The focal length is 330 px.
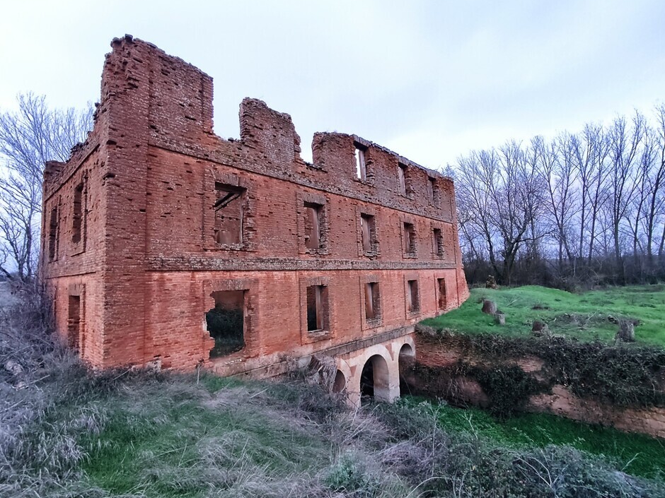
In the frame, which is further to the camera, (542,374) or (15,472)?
(542,374)

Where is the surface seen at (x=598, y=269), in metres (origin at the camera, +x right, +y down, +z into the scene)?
(22.13, 1.72, 27.91)

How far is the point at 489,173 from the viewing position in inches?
1207

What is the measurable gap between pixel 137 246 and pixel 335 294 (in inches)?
257

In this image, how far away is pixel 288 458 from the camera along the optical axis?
4985 millimetres

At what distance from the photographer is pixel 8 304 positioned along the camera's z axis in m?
12.3

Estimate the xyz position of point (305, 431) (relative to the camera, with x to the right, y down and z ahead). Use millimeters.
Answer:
(-489, 3278, 5914)

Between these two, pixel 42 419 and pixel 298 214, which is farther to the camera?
pixel 298 214

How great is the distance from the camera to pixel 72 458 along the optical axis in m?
4.09

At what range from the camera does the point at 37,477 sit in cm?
366

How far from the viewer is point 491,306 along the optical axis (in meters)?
15.8

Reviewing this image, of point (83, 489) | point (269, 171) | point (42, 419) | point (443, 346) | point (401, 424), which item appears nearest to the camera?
point (83, 489)

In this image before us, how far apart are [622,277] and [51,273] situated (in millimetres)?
35689

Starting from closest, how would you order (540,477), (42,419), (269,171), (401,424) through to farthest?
1. (42,419)
2. (540,477)
3. (401,424)
4. (269,171)

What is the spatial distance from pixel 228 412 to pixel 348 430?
2.37 metres

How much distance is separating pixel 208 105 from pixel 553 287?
29496 millimetres

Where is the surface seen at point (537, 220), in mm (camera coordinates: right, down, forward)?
(17701, -2495, 29002)

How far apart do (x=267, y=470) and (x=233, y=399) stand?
227cm

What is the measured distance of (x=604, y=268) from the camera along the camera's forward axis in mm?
27676

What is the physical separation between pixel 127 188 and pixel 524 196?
2957 centimetres

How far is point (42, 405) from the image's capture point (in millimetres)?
5004

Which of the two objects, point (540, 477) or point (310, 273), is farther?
point (310, 273)

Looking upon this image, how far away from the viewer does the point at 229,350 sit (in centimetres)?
1020
